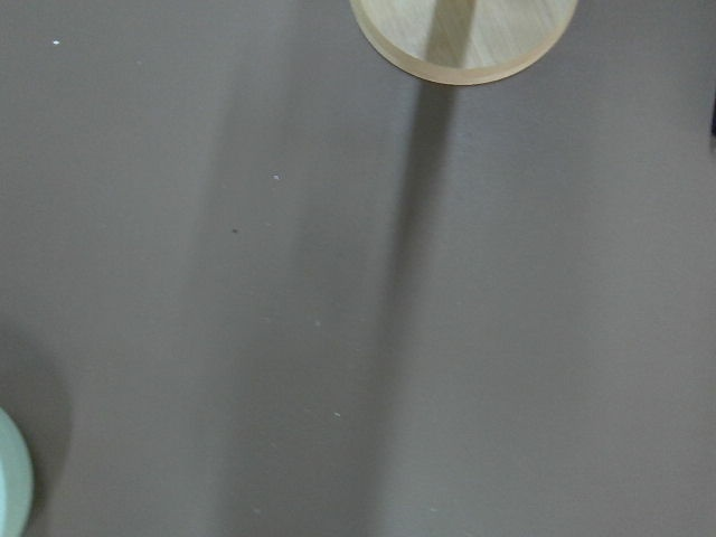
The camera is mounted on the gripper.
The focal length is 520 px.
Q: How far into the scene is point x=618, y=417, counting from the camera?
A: 0.271 meters.
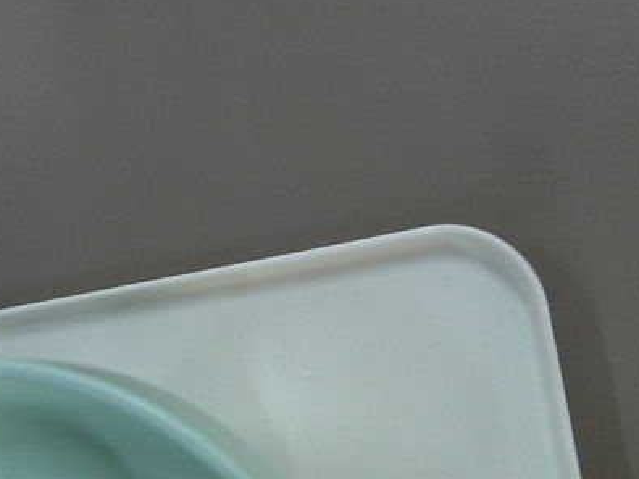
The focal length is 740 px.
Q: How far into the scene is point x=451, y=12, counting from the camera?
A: 0.280 meters.
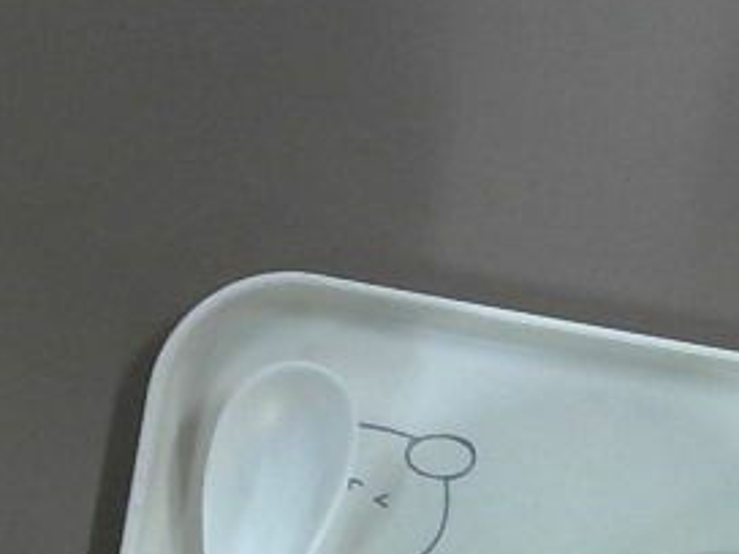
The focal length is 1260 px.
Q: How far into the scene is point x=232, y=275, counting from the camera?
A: 0.319 meters.
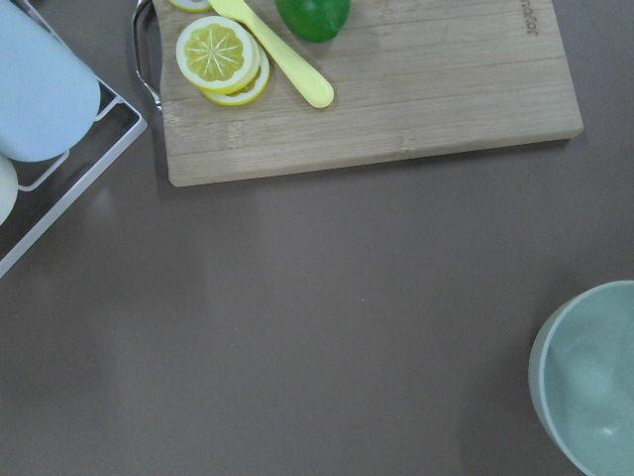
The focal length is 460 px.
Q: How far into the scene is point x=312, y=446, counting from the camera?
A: 0.344 meters.
